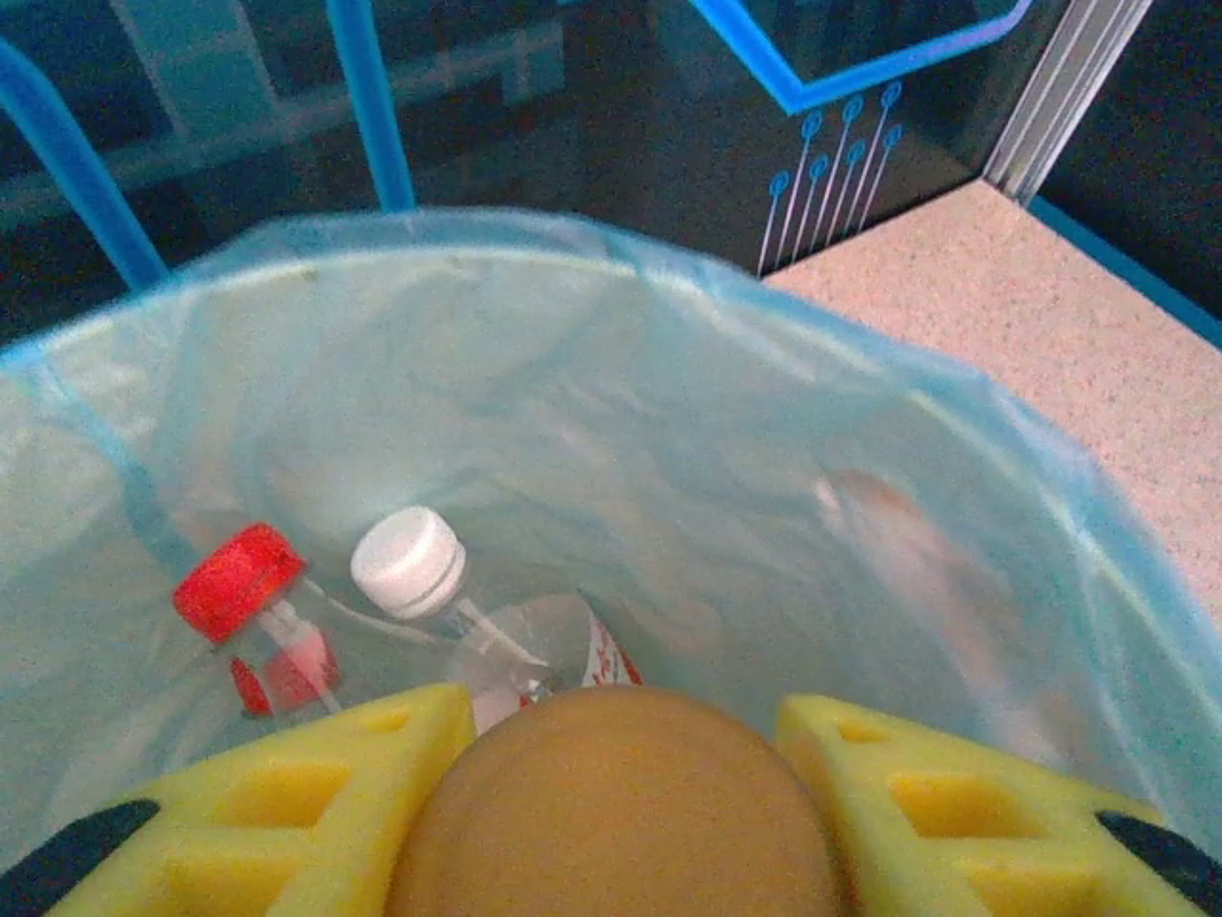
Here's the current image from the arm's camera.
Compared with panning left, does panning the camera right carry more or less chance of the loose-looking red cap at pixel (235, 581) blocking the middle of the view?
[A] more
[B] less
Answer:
B
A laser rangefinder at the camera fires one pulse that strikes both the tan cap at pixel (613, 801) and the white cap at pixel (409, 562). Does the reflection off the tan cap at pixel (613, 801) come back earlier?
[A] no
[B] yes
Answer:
B
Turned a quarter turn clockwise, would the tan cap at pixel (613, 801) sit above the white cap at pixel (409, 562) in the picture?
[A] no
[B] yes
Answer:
A
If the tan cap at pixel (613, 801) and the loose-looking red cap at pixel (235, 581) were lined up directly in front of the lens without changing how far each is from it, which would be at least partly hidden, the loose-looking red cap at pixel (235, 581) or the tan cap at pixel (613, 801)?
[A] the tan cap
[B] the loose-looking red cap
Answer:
B
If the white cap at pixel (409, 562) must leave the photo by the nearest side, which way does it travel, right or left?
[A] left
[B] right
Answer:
A
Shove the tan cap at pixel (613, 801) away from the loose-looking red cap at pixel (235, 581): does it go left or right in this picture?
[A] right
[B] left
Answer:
A
